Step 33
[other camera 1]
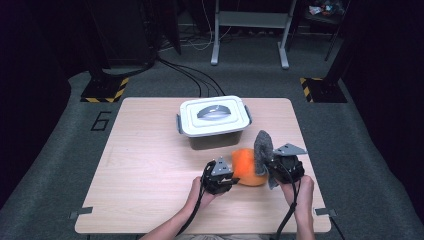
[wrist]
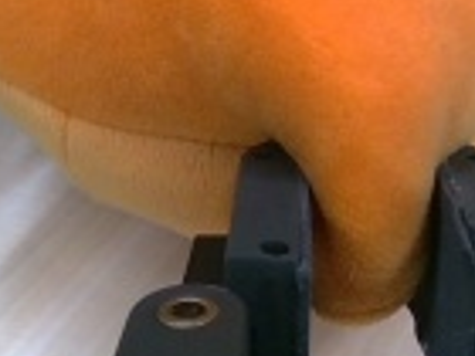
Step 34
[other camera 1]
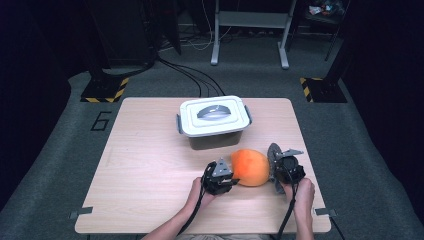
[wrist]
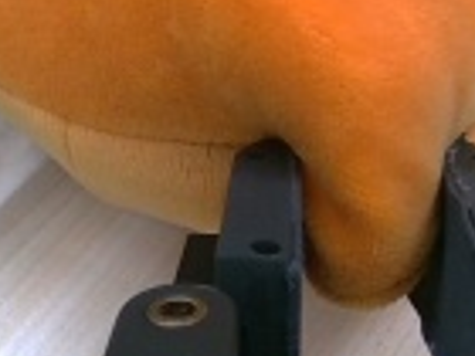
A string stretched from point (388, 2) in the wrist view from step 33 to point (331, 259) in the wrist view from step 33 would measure 3.4 cm.
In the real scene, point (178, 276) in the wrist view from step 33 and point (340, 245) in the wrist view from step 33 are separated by 8.0 cm, point to point.
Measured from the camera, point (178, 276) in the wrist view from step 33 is 16.6 cm away.
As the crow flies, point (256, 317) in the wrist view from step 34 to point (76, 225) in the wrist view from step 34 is 9.5 cm.
